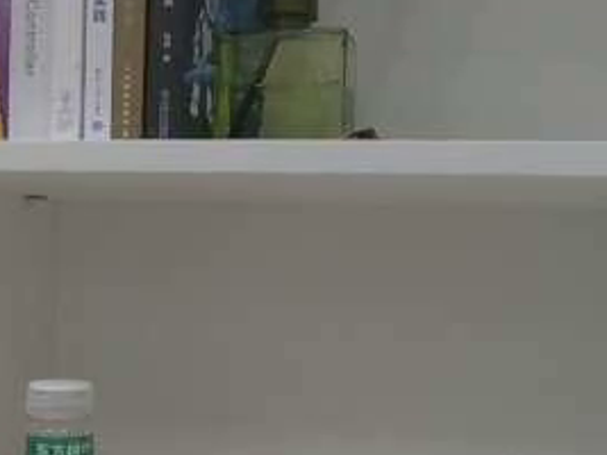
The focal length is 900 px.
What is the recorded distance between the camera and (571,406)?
0.683 metres

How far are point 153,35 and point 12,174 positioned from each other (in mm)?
119

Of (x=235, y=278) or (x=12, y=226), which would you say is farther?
(x=235, y=278)

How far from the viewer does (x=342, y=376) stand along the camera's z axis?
705mm

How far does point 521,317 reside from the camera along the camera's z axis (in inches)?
27.19

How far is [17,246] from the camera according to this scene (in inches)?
26.34

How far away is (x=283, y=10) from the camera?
60.5 cm

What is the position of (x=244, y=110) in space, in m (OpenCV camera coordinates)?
(-0.041, -0.078, 0.605)

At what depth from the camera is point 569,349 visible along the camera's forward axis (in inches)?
26.98

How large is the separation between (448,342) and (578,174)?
263 mm

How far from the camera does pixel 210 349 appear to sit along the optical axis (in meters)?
0.718

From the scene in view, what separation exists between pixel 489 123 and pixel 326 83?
169mm

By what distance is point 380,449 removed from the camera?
0.698m

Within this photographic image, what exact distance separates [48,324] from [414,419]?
305 mm

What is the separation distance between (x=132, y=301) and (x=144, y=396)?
0.079 metres

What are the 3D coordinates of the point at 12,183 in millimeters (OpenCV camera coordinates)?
(-188, -28, 571)

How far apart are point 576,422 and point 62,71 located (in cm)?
44.9

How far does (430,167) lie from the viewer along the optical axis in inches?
18.54

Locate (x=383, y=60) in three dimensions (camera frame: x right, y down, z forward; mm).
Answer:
(60, -130, 716)
